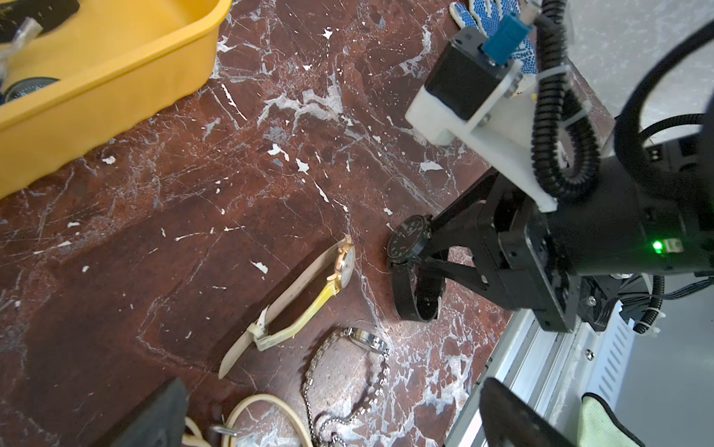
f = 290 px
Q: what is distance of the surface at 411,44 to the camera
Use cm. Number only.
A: 34.2
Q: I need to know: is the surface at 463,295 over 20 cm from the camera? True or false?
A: true
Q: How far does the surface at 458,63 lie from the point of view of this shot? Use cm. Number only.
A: 14.6
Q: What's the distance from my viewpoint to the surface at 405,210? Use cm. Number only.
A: 26.7
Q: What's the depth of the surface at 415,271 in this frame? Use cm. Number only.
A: 23.8
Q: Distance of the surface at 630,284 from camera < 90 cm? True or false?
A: true
